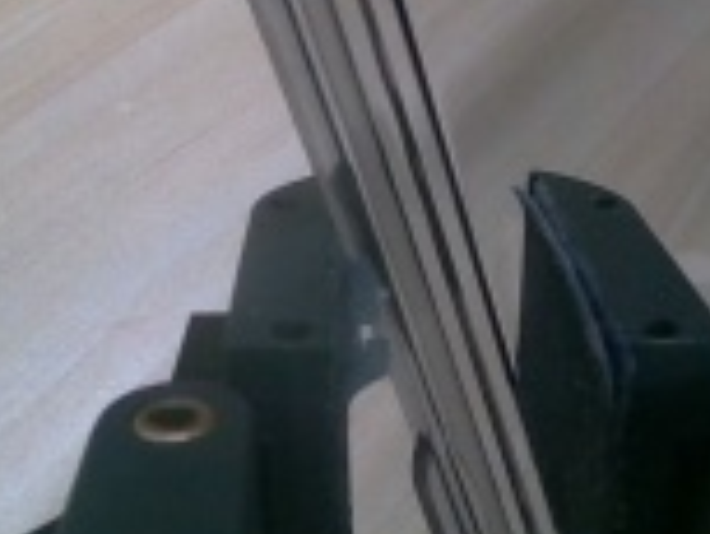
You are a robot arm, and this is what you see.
Find the depth of the spot at pixel (563, 248). [inches] Answer in JSON.
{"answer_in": 3.6}
Is it the spot at pixel (619, 513) or the spot at pixel (95, 211) that's farther from the camera? Answer in JSON.
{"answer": "spot at pixel (95, 211)"}
How far off is the spot at pixel (512, 424) from whoever took this picture, in inches? Answer in JSON.
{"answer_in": 3.7}
Along the viewing direction, how far away is the spot at pixel (600, 355), in inches? Answer in JSON.
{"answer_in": 3.2}
